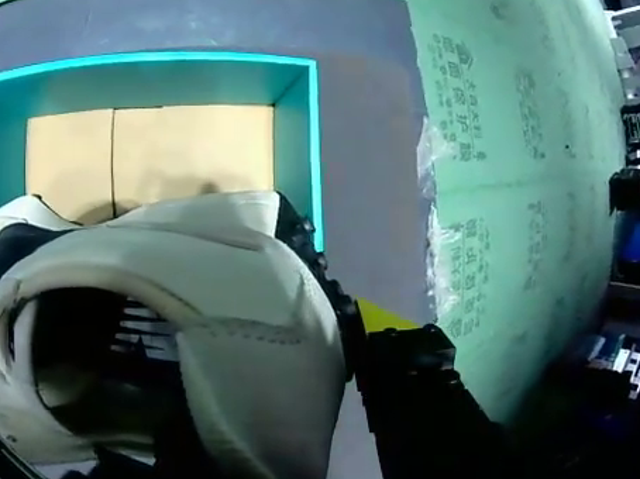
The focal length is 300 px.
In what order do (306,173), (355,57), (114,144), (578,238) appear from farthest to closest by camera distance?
(578,238) > (355,57) > (114,144) > (306,173)

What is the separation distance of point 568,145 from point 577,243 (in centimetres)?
109.2

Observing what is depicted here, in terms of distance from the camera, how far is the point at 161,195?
322 millimetres

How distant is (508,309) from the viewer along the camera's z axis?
1.941 meters

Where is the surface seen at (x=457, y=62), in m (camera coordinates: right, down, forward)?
(0.841, -1.044, 1.438)

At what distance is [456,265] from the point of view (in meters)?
1.602

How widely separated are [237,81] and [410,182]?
0.317 m

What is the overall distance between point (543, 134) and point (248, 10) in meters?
2.434

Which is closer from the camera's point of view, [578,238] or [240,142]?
[240,142]

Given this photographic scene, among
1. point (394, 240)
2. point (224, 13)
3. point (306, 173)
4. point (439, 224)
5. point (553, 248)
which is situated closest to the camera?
point (306, 173)

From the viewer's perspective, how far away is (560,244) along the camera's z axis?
2213 mm

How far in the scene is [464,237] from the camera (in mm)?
1601

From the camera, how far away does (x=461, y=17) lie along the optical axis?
1417mm

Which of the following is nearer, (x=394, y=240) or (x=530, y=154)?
(x=394, y=240)

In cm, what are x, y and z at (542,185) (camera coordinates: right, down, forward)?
(183.8, -37.5, 195.1)

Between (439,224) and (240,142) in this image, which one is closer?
(240,142)

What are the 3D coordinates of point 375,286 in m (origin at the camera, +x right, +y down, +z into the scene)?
(0.088, 0.076, 0.468)

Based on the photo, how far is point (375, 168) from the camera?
0.433 metres

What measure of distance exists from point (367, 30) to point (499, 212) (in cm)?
140.0

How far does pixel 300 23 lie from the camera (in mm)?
1058

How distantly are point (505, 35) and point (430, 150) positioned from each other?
4.742 ft

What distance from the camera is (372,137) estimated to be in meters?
0.424

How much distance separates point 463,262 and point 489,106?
3.396 ft
